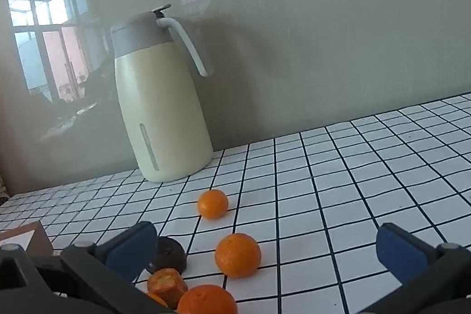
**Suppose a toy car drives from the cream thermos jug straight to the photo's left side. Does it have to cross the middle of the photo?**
no

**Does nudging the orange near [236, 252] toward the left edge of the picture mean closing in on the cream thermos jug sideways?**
yes

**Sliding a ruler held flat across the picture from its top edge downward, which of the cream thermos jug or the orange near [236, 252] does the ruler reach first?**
the cream thermos jug

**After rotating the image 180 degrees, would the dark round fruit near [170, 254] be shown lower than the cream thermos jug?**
no

